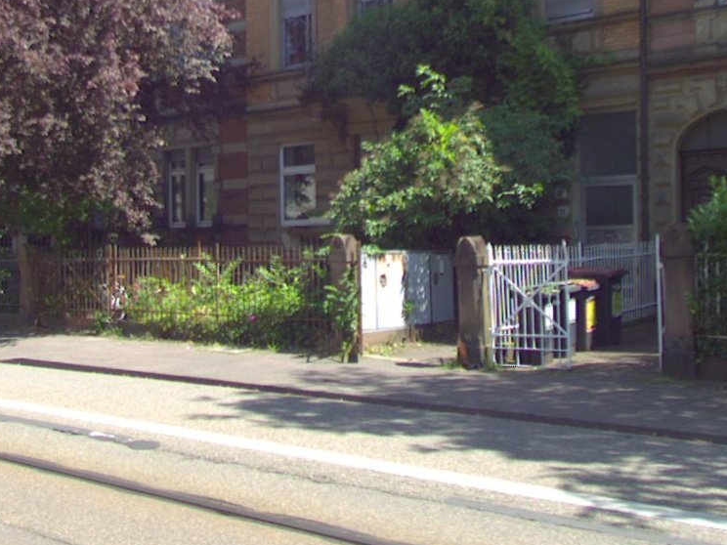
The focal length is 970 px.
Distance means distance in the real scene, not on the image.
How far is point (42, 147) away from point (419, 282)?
6652 millimetres

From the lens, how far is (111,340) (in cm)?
1584

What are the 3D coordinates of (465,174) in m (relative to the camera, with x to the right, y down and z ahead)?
(1.47, -1.40, 14.50)

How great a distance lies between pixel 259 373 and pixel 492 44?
320 inches

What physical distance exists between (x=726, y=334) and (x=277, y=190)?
1315 cm

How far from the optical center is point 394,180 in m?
15.4

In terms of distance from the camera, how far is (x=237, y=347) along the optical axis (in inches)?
561

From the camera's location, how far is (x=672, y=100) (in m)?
16.8

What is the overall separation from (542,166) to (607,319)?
2.48m

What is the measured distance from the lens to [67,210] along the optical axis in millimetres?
17376

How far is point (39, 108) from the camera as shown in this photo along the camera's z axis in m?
17.8

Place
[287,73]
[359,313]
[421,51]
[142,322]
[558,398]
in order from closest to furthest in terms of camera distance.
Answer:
[558,398], [359,313], [142,322], [421,51], [287,73]

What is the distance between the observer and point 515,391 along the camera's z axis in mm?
10037

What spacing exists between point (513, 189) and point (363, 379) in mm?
5121

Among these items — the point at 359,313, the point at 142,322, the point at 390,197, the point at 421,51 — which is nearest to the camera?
the point at 359,313

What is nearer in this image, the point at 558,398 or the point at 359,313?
the point at 558,398

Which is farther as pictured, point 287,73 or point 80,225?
point 287,73

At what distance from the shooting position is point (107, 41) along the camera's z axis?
50.7ft

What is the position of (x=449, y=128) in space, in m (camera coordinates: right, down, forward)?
(1.29, -2.14, 14.98)

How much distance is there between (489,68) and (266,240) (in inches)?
281

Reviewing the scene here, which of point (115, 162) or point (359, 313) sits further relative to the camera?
point (115, 162)

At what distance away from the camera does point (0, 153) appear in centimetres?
1540

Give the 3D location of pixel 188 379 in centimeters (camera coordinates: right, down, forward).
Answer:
(-210, 123, 1153)
